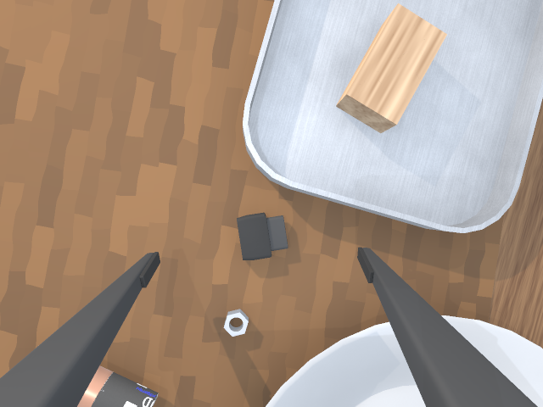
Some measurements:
Q: distance between pixel <513, 177> and the plug located at <261, 236> (m)?
0.153
For this image, determine the depth of pixel <422, 41>. I need it in m.
0.178
If I'm looking through this camera, how far away is the tray located at <438, 134> (m)?
0.201
